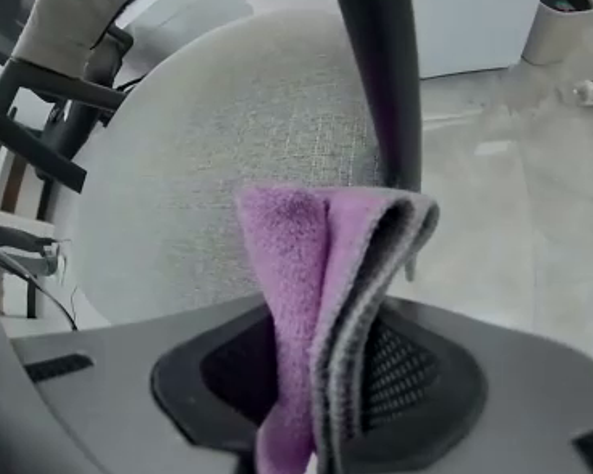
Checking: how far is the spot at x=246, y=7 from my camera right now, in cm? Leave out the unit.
61.3
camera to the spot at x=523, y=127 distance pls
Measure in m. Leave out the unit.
0.383
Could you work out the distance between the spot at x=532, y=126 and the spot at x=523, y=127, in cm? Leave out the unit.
2.6
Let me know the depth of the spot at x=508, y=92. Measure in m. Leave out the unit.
0.391
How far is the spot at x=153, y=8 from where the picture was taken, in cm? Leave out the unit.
61.5
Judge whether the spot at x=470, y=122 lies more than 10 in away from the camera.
yes
